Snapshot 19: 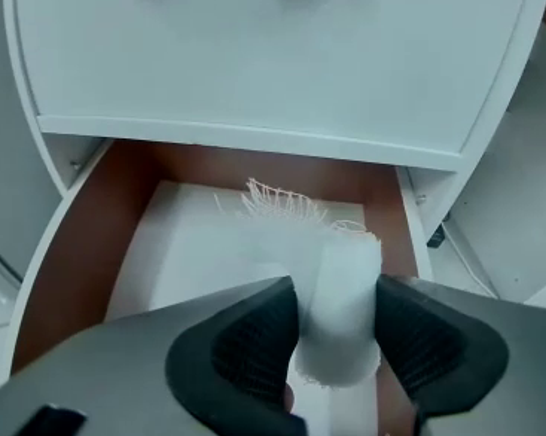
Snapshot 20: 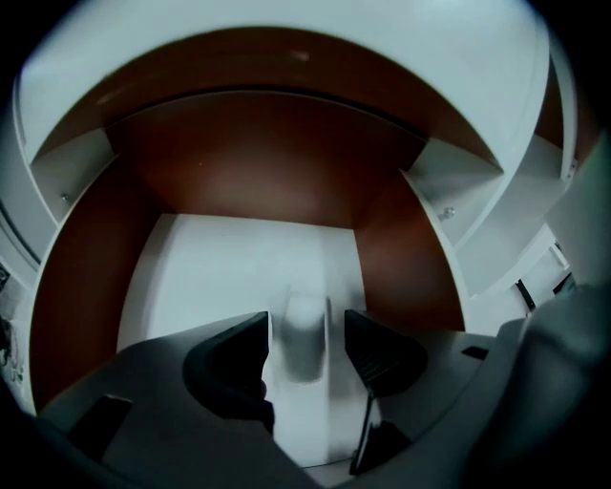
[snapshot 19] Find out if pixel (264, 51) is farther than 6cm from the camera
yep
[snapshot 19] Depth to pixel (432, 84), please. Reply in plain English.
I'd say 9.1cm.
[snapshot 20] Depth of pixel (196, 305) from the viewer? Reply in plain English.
It's roughly 12.8cm from the lens.
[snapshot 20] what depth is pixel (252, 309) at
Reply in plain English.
Its depth is about 13.3cm.
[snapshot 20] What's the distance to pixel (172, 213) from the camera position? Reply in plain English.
That's 17.4cm.
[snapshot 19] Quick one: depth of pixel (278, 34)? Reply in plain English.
I'd estimate 8.9cm.
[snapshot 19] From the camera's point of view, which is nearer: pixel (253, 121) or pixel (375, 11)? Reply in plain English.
Pixel (375, 11) is nearer the lens.
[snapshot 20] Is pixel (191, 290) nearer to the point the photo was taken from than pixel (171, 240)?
yep
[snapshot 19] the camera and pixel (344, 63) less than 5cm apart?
nope
